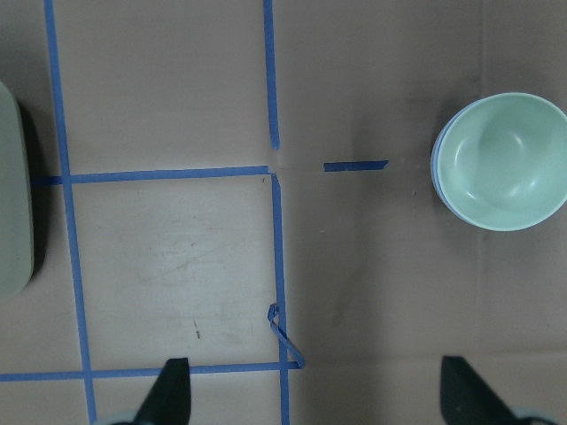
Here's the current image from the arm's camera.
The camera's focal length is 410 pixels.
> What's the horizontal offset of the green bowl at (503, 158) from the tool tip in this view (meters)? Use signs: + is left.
-0.233
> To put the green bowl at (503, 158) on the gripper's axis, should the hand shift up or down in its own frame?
up
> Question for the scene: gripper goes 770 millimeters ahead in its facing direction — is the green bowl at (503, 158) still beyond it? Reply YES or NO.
NO
